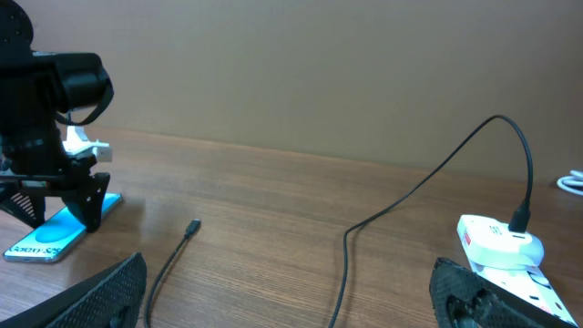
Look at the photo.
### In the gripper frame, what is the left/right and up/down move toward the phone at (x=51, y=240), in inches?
left 11.8 inches / down 6.7 inches

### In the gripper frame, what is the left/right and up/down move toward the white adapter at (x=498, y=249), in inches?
right 8.6 inches / down 5.4 inches

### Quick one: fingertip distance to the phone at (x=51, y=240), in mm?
approximately 410 millimeters

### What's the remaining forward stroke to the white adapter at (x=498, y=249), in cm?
approximately 17.0 centimeters

